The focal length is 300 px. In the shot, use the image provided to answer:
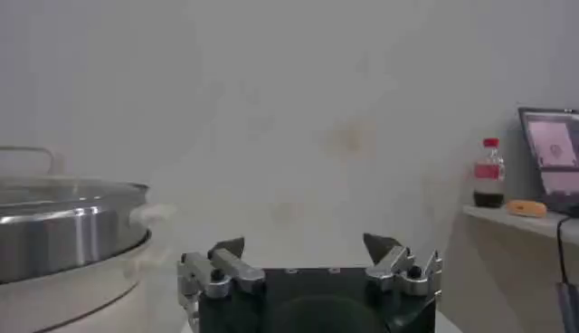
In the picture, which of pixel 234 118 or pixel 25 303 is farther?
pixel 234 118

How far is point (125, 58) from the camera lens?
613mm

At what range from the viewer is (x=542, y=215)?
59.4cm

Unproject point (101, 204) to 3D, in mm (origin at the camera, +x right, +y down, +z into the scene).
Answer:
(-218, 38, 335)

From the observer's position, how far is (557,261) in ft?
2.575

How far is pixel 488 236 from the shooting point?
78.1cm

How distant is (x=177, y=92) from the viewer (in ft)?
2.105

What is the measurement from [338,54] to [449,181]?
0.430 meters

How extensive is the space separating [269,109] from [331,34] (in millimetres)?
231

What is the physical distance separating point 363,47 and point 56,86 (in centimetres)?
67.4

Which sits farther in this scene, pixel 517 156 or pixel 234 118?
pixel 517 156

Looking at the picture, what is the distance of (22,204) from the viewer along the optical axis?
284 millimetres

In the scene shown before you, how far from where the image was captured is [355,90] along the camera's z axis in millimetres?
712

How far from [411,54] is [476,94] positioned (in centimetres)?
20.8

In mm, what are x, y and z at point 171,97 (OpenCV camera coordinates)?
(-262, -160, 640)

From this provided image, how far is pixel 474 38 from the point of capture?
0.754 meters

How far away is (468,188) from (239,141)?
0.605 m

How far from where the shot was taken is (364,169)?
2.392 ft

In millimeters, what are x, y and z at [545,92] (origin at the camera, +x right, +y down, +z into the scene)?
(688, -211, 788)

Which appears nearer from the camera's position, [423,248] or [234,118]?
[234,118]

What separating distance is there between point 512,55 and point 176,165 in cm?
89.9

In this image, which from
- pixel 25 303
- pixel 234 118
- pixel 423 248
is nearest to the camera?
pixel 25 303

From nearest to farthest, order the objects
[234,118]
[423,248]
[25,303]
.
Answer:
1. [25,303]
2. [234,118]
3. [423,248]
